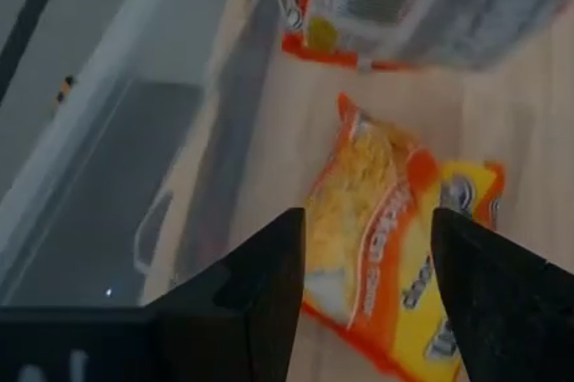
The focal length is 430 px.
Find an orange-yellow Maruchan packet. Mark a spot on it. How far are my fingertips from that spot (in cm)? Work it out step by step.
Where the fingertips would meet: at (377, 231), depth ≈ 11.0 cm
Orange-yellow Maruchan packet: at (382, 185), depth ≈ 19.2 cm
Ahead = object depth − fingertip depth = 19.2 − 11.0 = 8.2 cm
Right of the fingertips ≈ 1.0 cm
Down from the fingertips ≈ -0.6 cm
Straight-line distance = √(ahead² + right² + down²) = √(8.2² + 1.0² + (-0.6)²) = 8.3 cm
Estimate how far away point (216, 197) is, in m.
0.241
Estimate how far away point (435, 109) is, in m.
0.258
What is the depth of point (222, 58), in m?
0.269
